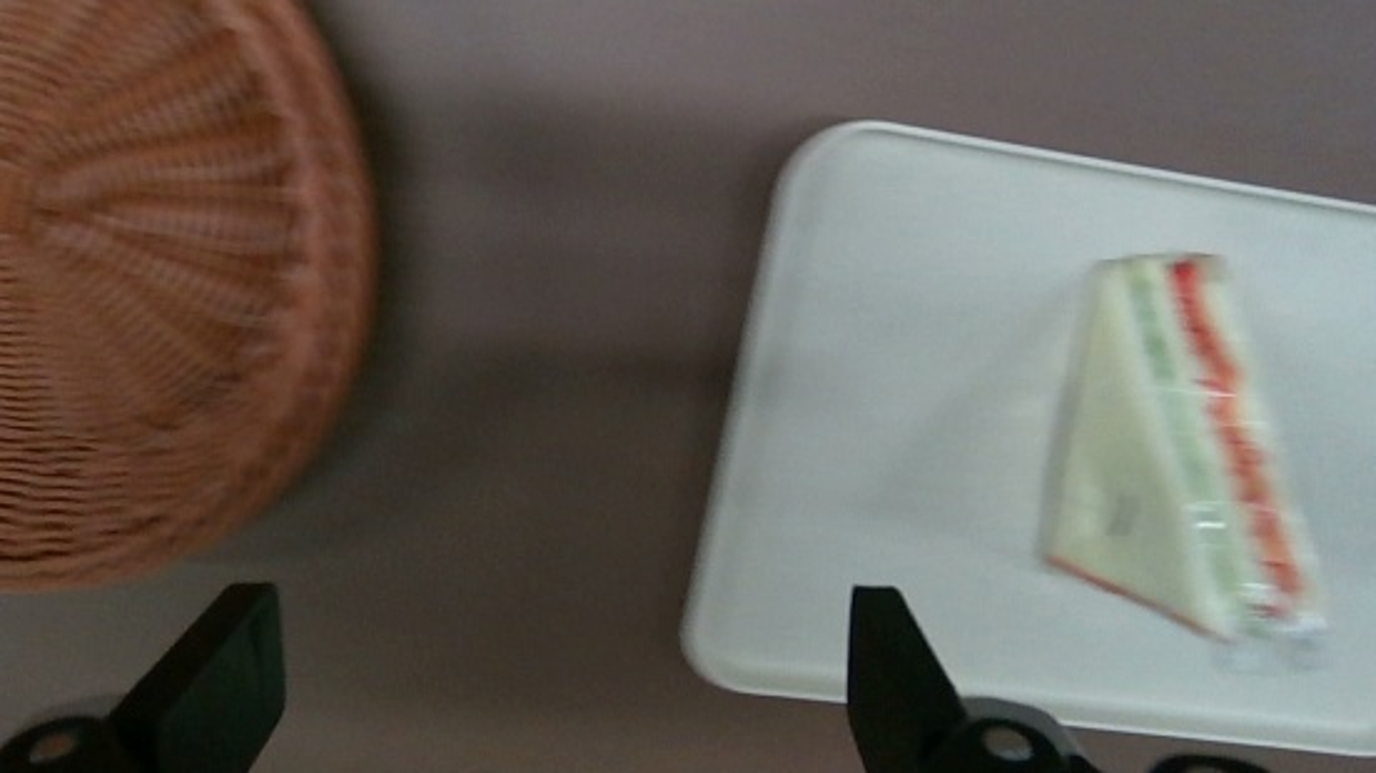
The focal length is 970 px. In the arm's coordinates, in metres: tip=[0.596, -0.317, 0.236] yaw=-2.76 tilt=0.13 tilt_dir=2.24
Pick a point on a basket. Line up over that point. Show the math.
Basket: pixel (41, 178)
Spot straight below the gripper: (590, 258)
Error right in the image ≈ -0.202 m
Error up in the image ≈ 0.037 m
Image right, in the arm's axes = (cos(yaw), sin(yaw)) = (cos(-2.76), sin(-2.76)) = (-0.928, -0.372)
Image up, in the arm's axes = (-sin(yaw), cos(yaw)) = (0.372, -0.928)
Move = error right × image right + error up × image up = -0.202 × (-0.928, -0.372) + 0.037 × (0.372, -0.928) = (0.201, 0.041) m
Target = tip + move = (0.596, -0.317) + (0.201, 0.041) = (0.797, -0.276) m
Distance to move = √(0.201² + 0.041²) = 0.205 m
Already lined up (within 0.02 m)? 0.205 ≥ 0.02, so no
